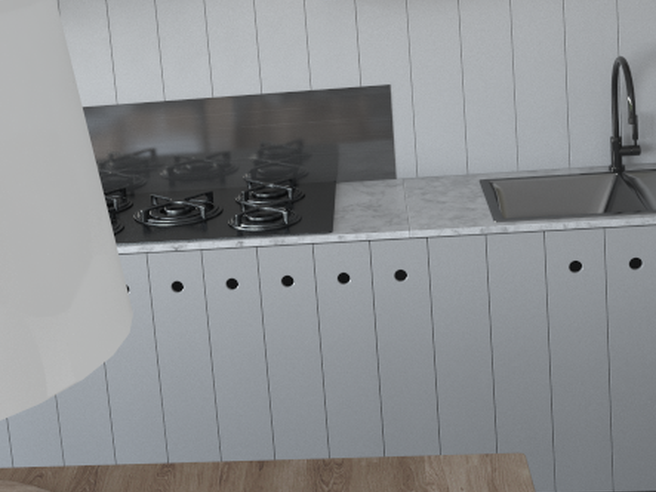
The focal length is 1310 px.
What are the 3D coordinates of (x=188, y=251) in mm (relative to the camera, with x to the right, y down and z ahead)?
(-383, 15, 3603)

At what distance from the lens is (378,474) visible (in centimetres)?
224

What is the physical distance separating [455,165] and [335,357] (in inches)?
30.9

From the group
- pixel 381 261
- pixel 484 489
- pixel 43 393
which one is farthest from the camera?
pixel 381 261

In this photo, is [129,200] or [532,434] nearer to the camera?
[532,434]

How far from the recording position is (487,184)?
13.0 feet

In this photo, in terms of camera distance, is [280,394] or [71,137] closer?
[71,137]

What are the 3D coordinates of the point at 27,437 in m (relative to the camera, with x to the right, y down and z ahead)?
(-0.87, 0.56, 3.78)

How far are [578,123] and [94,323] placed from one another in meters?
3.22

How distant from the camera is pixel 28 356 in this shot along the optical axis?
935mm

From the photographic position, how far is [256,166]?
4111 mm

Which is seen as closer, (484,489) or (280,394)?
(484,489)

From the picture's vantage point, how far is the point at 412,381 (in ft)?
12.1

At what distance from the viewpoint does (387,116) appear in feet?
13.3

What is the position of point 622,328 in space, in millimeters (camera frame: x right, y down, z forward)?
(774, 211, 3635)

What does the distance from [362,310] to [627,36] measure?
3.83 feet

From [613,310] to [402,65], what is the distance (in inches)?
38.1

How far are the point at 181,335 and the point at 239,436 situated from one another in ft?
1.10

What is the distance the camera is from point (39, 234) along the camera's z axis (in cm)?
94

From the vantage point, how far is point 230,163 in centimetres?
411

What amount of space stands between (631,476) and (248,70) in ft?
5.23

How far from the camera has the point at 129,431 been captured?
376 cm

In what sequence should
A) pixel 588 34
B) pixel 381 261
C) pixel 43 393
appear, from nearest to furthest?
pixel 43 393, pixel 381 261, pixel 588 34
